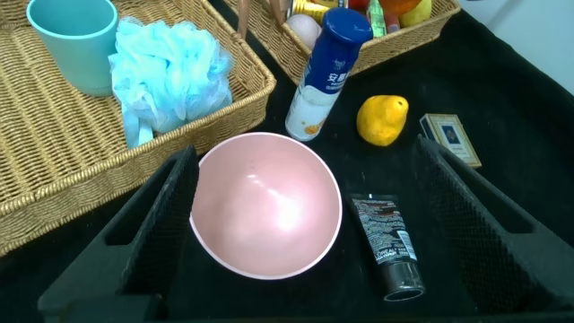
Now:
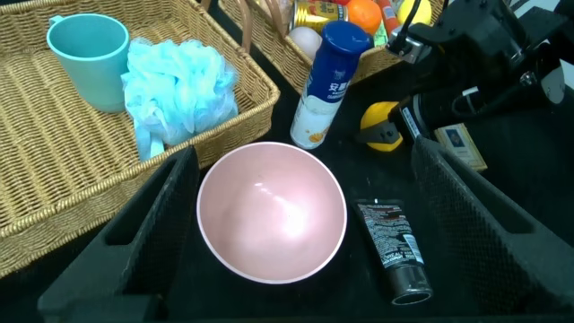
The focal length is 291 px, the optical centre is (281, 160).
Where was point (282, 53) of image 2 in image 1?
[278, 41]
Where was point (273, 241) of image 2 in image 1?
[266, 235]
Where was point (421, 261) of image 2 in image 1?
[414, 258]
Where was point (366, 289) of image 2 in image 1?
[358, 285]
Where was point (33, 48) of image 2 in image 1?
[13, 24]
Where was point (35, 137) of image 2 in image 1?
[14, 120]
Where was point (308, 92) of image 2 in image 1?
[305, 82]
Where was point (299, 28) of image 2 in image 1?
[297, 15]
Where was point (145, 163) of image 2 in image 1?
[133, 151]
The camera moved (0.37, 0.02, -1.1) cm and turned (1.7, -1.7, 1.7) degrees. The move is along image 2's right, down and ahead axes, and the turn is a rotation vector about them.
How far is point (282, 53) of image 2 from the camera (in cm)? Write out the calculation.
Match in image 1: (278, 41)
Lens distortion: small
With the camera's turn undone = (278, 41) rotated by (-1.7, 1.7, -1.7) degrees = (283, 51)
Disparity in y = 51 − 53 = -2 px, too small to triangulate
Estimated depth ≈ 46.3 cm
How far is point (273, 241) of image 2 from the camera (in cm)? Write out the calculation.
Match in image 1: (266, 235)
Lens distortion: small
With the camera's turn undone = (266, 235) rotated by (-1.7, 1.7, -1.7) degrees = (277, 244)
Disparity in x = 277 − 273 = 4 px, too small to triangulate
Estimated depth ≈ 32.7 cm
